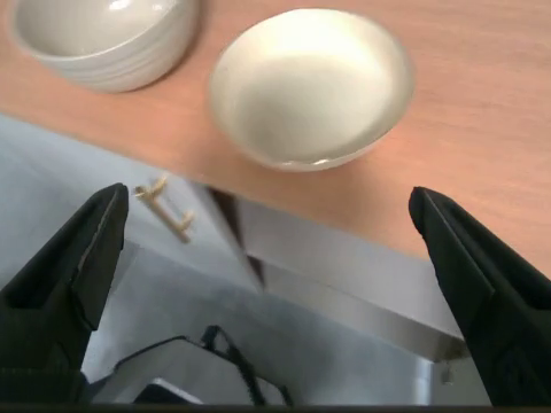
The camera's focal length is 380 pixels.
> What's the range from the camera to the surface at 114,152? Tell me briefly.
Depth: 28.5 centimetres.
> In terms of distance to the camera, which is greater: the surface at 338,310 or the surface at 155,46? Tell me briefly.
The surface at 338,310 is more distant.
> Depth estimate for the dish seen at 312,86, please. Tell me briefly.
I'd estimate 29.4 centimetres.
